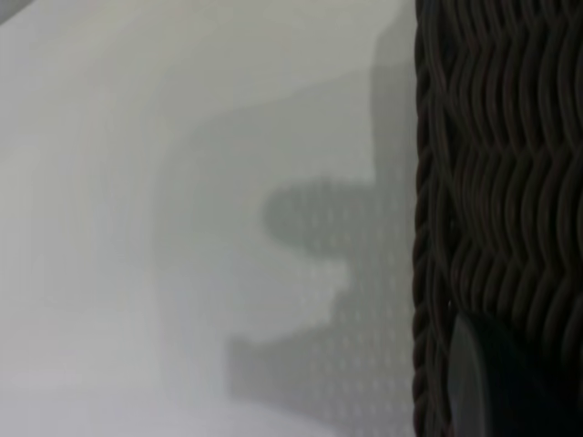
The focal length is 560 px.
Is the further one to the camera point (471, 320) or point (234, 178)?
point (234, 178)

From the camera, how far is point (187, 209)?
25.7cm

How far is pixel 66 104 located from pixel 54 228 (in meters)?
0.06

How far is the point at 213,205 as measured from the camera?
25.4cm

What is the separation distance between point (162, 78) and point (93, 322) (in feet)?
0.39

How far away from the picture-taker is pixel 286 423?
9.58 inches

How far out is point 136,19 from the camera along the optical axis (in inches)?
10.27

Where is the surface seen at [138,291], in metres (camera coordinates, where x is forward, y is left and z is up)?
(0.258, 0.074, -0.031)

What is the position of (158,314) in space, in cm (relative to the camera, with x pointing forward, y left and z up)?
(25.6, 6.4, -4.1)

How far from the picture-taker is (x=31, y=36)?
0.885 ft

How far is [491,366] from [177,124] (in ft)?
0.64

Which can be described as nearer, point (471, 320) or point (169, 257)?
point (471, 320)

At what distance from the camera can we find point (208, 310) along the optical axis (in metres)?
0.25

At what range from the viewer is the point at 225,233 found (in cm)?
25.2

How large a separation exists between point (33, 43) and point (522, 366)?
26.2 cm

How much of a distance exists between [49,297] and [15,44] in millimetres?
123

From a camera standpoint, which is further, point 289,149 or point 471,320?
point 289,149

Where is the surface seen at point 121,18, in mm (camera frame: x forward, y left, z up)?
(262, 82, 96)

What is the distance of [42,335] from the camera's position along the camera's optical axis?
26.3 cm

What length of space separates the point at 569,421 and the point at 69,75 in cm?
25.5

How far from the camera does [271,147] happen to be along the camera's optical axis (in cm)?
24.7
